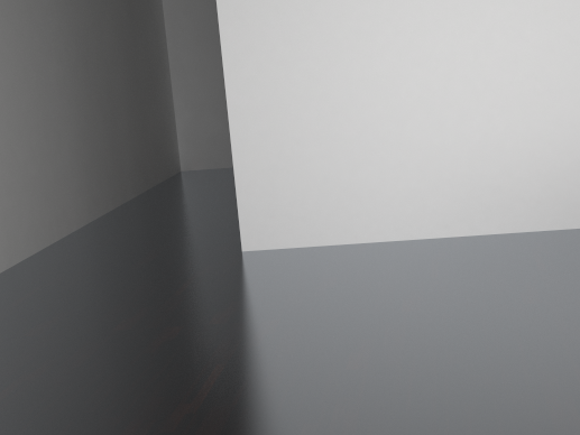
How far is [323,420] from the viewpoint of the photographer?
3.21 m

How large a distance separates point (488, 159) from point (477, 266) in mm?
874

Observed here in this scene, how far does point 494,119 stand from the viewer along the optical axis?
5.57 m

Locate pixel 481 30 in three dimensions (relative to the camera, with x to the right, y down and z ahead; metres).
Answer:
(1.08, -1.06, 5.48)

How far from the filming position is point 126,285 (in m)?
5.38

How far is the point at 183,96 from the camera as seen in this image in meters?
9.89

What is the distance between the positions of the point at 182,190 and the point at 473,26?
3878mm

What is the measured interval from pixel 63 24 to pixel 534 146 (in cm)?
356

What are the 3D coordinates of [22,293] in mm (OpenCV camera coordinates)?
(-1404, 397, 5449)

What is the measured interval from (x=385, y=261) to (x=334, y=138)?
855 millimetres

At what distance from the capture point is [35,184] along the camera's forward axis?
6.57 metres

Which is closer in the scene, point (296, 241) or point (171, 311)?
point (171, 311)

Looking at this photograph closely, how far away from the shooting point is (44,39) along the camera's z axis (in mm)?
6848

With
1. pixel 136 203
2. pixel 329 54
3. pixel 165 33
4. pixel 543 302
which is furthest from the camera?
pixel 165 33

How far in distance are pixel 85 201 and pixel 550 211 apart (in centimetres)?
349

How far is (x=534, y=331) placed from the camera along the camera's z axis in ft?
12.7

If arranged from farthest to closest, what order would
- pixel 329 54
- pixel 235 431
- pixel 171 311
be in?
pixel 329 54 → pixel 171 311 → pixel 235 431

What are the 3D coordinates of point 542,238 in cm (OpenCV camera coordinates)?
(142, 12, 546)

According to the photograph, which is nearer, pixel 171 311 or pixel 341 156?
pixel 171 311

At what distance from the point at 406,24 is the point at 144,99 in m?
3.95

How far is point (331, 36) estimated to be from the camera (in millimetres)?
5612

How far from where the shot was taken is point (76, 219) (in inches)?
285
